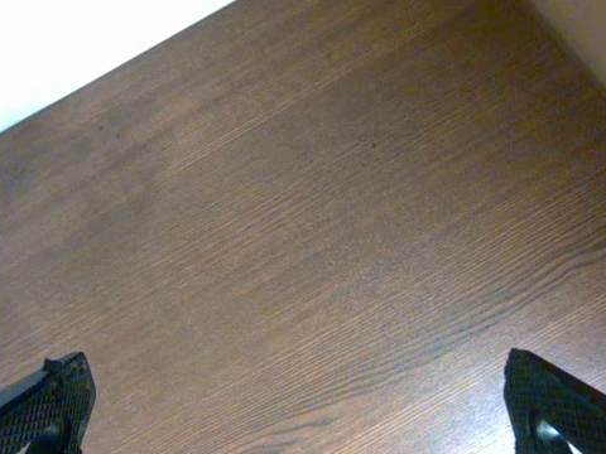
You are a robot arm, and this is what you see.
**Question:** Can you tell me which is farther away, the spot at pixel <4, 173> or the spot at pixel <369, 324>?
**Answer:** the spot at pixel <4, 173>

**Question:** How far off is the spot at pixel <148, 119> from whoever took this picture? Roughly is fine.
**Answer:** 43 centimeters

**Question:** The spot at pixel <362, 196> — depth? Roughly is fine.
**Answer:** 39 centimeters

**Question:** Let me check the distance from the spot at pixel <480, 140> to the spot at pixel <362, 196>. Roughly is fine.
**Answer:** 12 centimeters

**Question:** Along the viewing direction, how far away is the spot at pixel <480, 140>? Roughly is fine.
**Answer:** 40 centimeters

**Question:** Distance from camera to the spot at pixel <453, 35>: does it exceed 90 centimeters? Reply YES or NO.
**Answer:** NO

